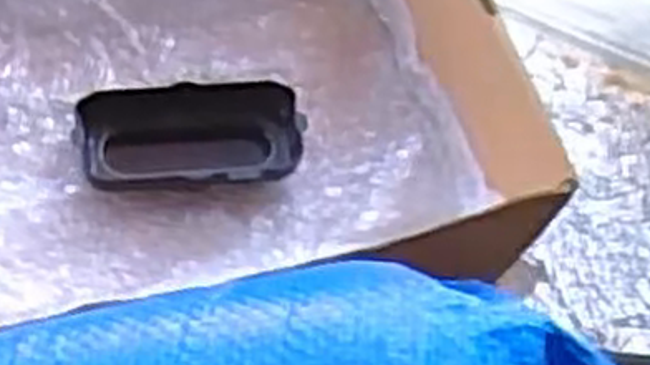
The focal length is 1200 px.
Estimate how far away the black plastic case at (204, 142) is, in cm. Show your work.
Opposite edges: (77, 139), (306, 126)
Physical size ≈ 11.3 cm
Apparent size = sqrt((306 - 77)^2 + (139 - 126)^2) = 229 px
Depth = focal length * physical size / apparent size = 1200 * 11.3 / 229 = 59.2 cm
